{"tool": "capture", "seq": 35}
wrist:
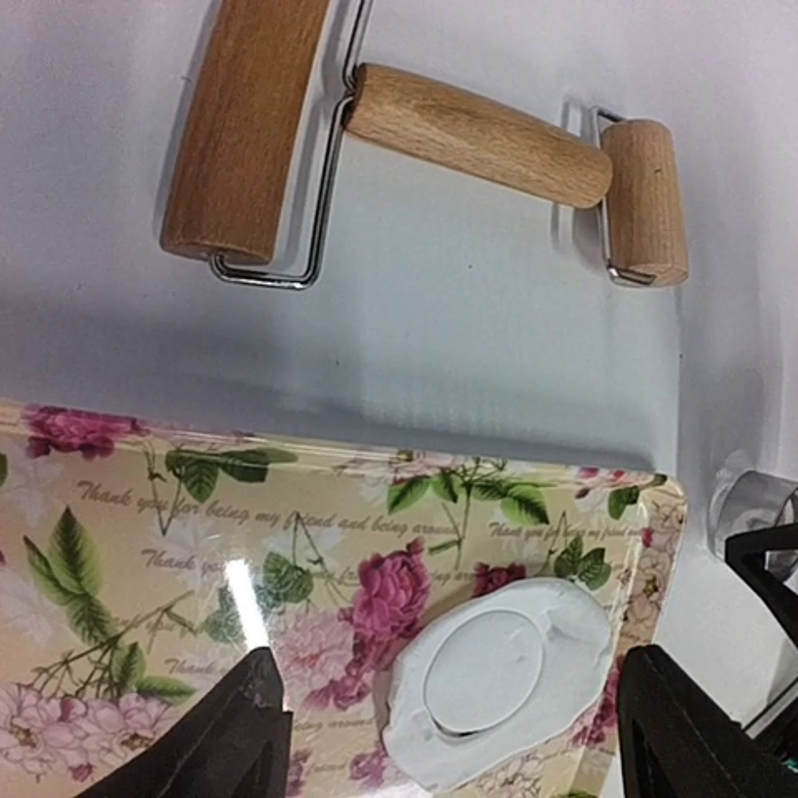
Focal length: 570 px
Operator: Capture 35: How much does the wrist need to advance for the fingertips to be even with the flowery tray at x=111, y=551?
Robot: 37 mm
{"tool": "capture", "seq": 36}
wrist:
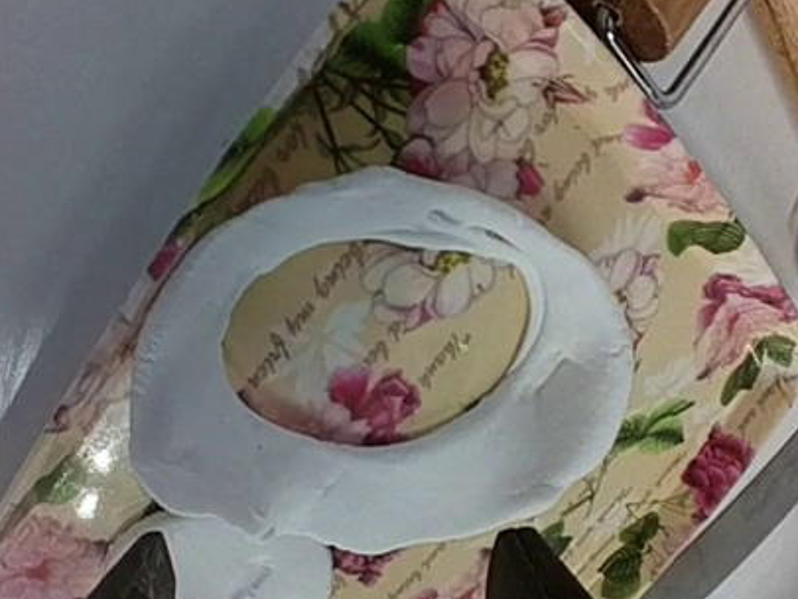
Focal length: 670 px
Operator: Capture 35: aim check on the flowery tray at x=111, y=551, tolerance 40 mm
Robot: no
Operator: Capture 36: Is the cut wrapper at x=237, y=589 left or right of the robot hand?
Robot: left
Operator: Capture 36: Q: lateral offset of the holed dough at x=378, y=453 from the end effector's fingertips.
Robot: 8 mm right
